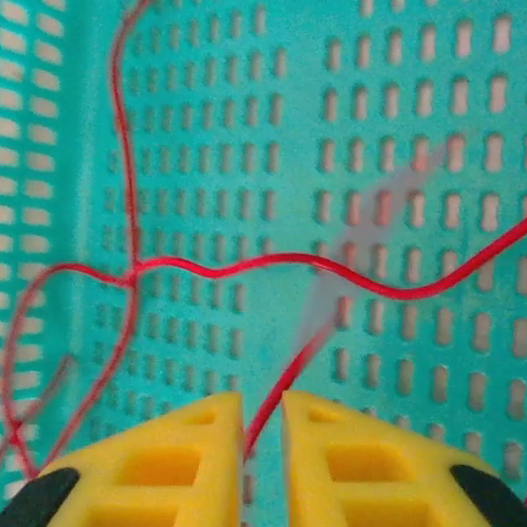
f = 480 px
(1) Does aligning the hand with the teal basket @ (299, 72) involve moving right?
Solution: Yes.
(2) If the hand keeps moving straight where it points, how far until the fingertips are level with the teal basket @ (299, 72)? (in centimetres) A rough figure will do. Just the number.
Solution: 9
